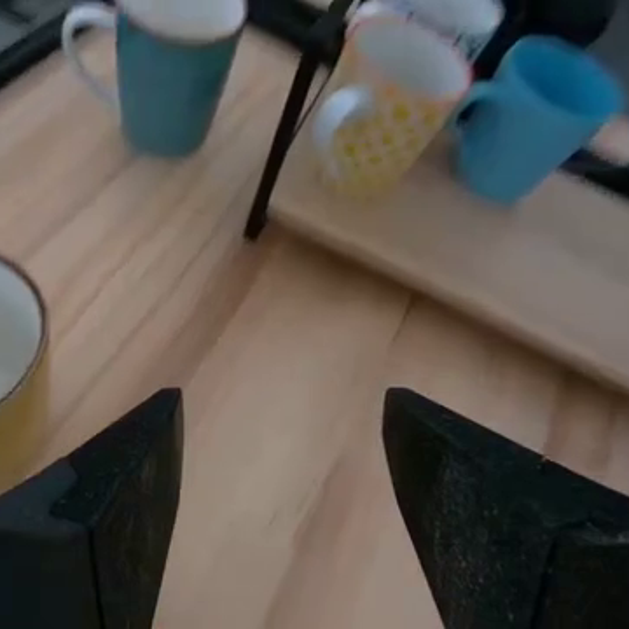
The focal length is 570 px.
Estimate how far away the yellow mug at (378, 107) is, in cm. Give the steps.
Real size ≈ 7.3 cm
Endpoints: (336, 90), (437, 131)
Size in the image = √((437 − 336)² + (131 − 90)²) = 109 px
Distance = focal length × real size / size in the image = 570 × 7.3 / 109 = 38.2 cm
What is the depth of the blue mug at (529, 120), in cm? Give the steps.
Real size ≈ 8.5 cm
Endpoints: (491, 80), (566, 159)
Size in the image = √((566 − 491)² + (159 − 80)²) = 109 px
Distance = focal length × real size / size in the image = 570 × 8.5 / 109 = 44.4 cm
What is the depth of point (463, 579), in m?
0.08
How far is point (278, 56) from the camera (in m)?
0.59
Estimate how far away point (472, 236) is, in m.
0.45
